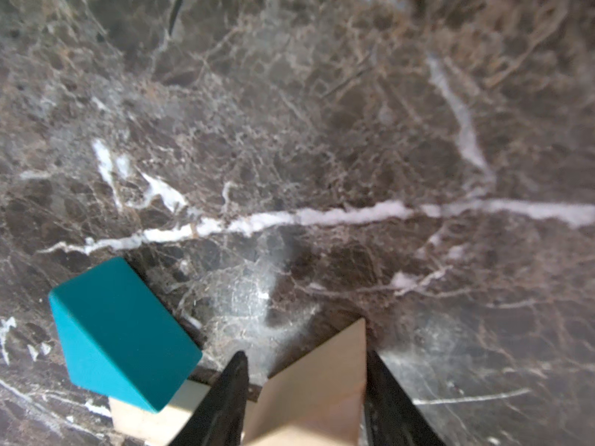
the tan triangle at pixel (319, 381) depth estimate (inches): 3
the spot at (395, 71) camera depth (inches): 3
point-to-point distance the spot at (538, 195)–the tan triangle at pixel (319, 381) (inches): 4
